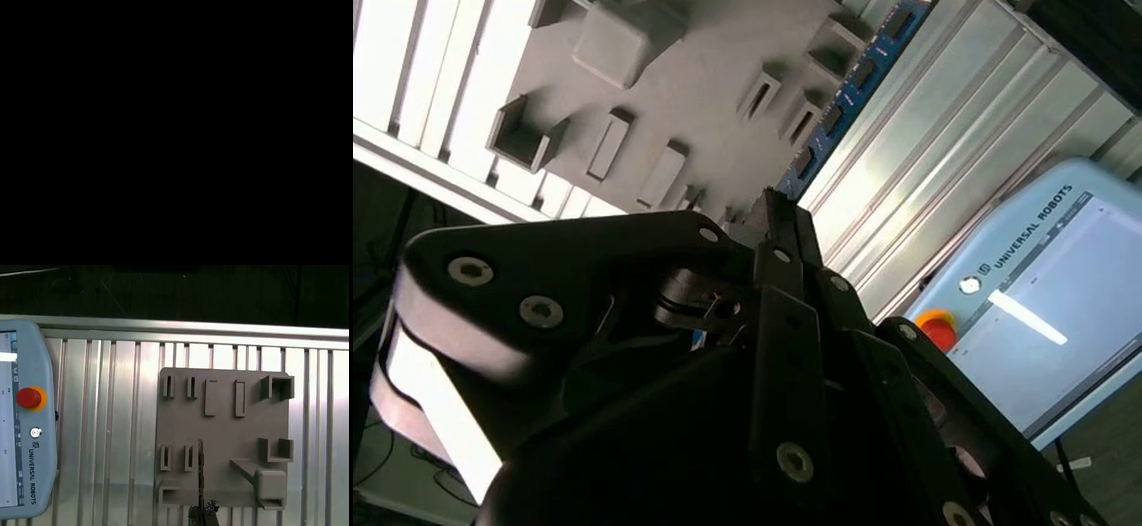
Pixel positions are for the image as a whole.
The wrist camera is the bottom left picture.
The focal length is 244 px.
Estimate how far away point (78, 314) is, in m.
1.172
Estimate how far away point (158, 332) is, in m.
0.396
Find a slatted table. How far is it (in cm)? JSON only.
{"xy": [334, 448], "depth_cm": 39.2}
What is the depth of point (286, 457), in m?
0.355
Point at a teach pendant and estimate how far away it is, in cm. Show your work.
Location: (15, 418)
Endpoints: (23, 319), (23, 518)
Apparent size = 518 - 319 = 199 px
Actual size ≈ 29.1 cm
Distance from the camera = focal length × actual size / apparent size = 244 × 29.1 / 199 = 35.7 cm
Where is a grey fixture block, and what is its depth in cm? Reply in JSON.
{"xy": [236, 442], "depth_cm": 38.4}
